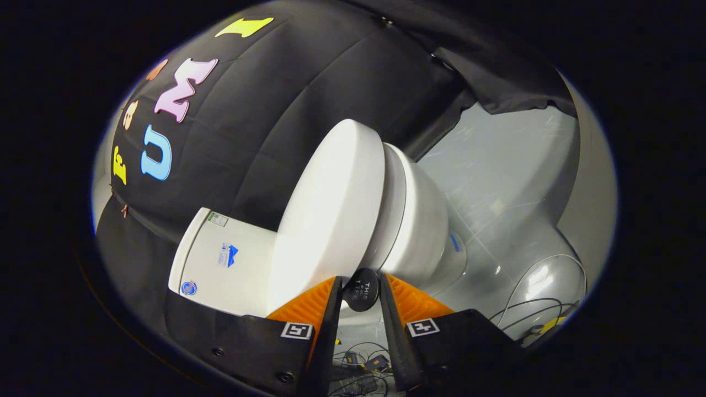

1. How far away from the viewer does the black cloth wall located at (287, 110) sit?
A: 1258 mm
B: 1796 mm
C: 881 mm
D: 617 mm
D: 617 mm
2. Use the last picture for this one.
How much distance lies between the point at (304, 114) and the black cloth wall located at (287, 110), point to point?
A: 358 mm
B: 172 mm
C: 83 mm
C: 83 mm
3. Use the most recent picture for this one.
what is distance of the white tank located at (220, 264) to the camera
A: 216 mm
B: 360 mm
B: 360 mm
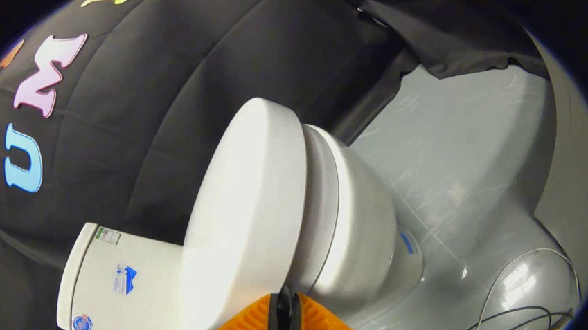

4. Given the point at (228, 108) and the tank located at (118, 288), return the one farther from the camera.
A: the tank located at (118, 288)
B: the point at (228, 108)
B: the point at (228, 108)
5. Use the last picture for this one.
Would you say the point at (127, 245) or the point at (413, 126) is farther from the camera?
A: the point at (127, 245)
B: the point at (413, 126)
B: the point at (413, 126)
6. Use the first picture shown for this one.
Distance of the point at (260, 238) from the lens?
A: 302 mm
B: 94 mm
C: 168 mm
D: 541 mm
D: 541 mm
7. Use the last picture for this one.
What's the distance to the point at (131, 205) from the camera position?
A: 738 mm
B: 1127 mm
A: 738 mm
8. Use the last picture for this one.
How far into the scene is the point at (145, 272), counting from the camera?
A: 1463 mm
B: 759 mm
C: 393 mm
C: 393 mm
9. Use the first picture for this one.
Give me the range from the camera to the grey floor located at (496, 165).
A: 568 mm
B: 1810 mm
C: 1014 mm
A: 568 mm
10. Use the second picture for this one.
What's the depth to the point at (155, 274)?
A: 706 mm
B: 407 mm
B: 407 mm
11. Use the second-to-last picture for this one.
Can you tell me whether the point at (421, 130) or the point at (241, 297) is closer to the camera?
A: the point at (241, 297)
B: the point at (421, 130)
A: the point at (241, 297)
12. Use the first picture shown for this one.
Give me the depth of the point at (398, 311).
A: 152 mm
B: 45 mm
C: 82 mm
C: 82 mm
